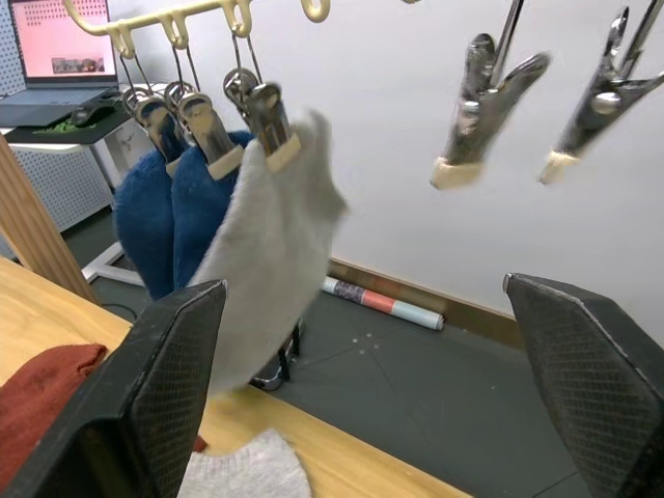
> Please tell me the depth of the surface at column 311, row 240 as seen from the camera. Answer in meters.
0.262 meters
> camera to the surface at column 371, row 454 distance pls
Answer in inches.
11.4 inches
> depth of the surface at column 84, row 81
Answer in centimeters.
120.3 centimeters
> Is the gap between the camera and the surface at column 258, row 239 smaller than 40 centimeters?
Yes
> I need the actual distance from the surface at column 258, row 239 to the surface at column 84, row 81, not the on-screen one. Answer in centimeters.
130.4 centimeters
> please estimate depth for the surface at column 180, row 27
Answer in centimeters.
17.5 centimeters
